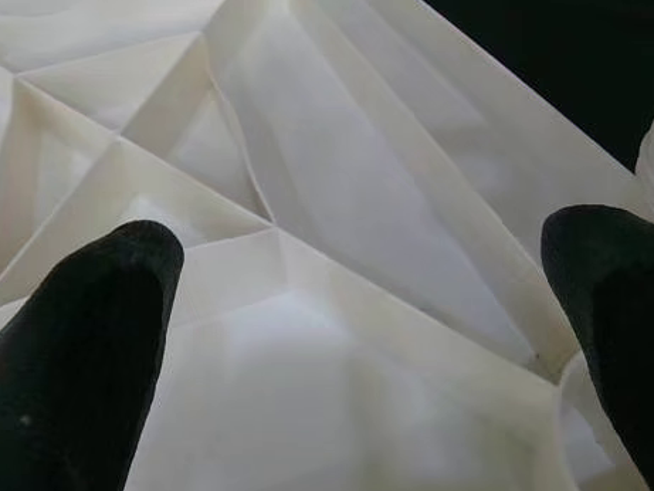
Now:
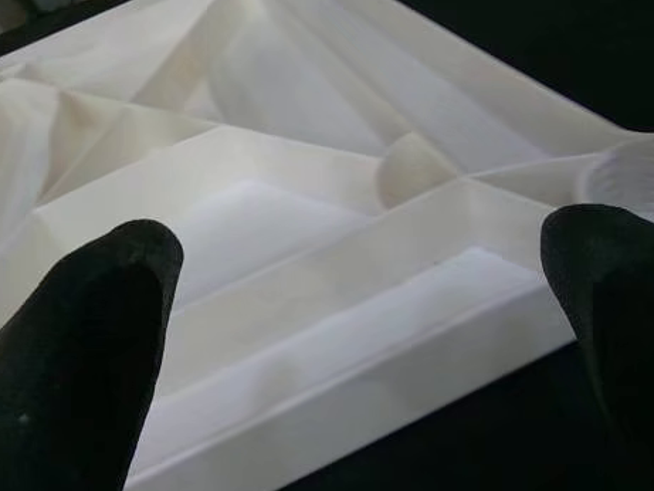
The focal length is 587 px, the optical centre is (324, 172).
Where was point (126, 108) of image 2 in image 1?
[114, 145]
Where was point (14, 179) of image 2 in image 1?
out of view
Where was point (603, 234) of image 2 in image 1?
on the gripper
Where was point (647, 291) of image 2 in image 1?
on the gripper
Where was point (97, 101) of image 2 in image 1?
[68, 116]
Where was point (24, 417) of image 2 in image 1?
on the gripper
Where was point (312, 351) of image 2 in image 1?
out of view
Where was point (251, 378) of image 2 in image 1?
out of view
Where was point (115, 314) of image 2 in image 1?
on the gripper
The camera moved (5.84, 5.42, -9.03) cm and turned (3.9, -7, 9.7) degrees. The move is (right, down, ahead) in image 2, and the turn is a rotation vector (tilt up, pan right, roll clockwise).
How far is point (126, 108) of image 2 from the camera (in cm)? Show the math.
In image 1: (114, 145)
Lens distortion: small
Without the rotation = (114, 145) rotated by (-3.9, 7, -9.7) degrees = (193, 214)
Disparity in y = 214 − 108 = 106 px
Pixels from centre = 214 − 172 = 42 px
Depth = (focal length × move down − pixels from centre × move ahead) ÷ disparity = (587 × 5.42 − 42 × (-9.03)) ÷ 106 = (3181.54 − (-379.26)) ÷ 106 = 3560.8 ÷ 106 = 33.6 cm
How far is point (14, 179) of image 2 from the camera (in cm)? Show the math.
In image 1: out of view, so can't triangulate
Depth by eye ≈ 34.9 cm
